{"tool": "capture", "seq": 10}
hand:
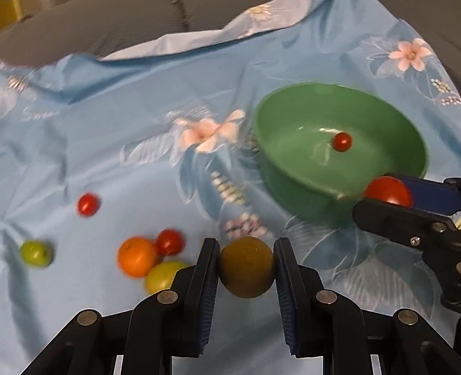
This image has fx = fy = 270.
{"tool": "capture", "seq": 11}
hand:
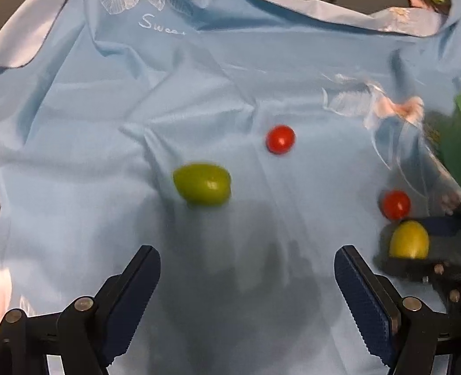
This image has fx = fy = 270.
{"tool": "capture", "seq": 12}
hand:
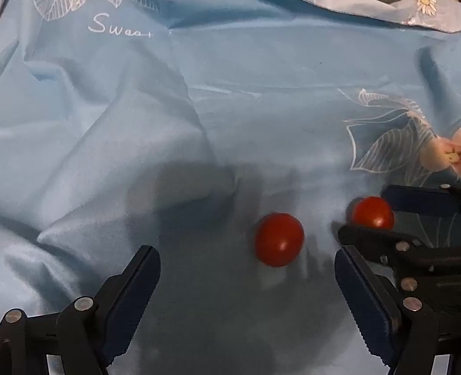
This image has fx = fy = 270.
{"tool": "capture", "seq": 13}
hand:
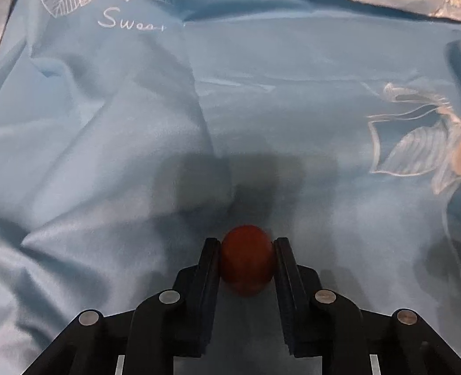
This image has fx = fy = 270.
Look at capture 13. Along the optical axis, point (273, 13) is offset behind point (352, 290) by 7.5 inches.
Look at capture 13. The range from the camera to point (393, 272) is 5.0 inches.
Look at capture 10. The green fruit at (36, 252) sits 9.5 inches from the camera.
